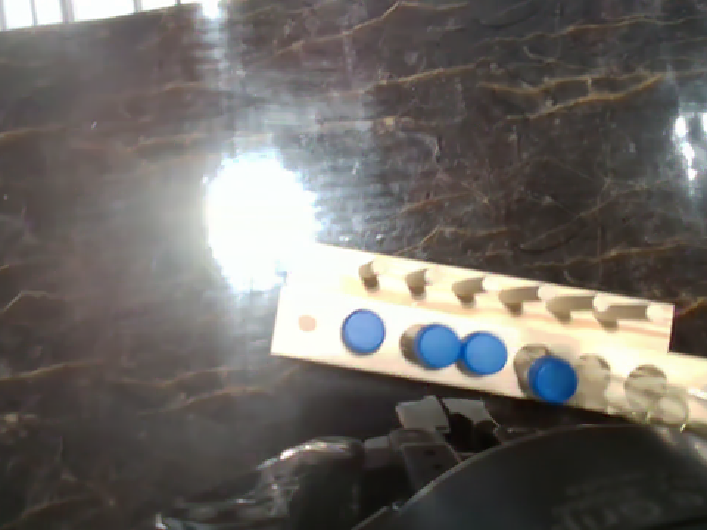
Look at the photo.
- For this image, determine the depth of the surface at (x=220, y=220).
- About 412mm.
- How far does the surface at (x=140, y=227) lie from the point of view of this shot?
- About 407mm.
- Let me know the depth of the surface at (x=83, y=111).
- About 408mm.
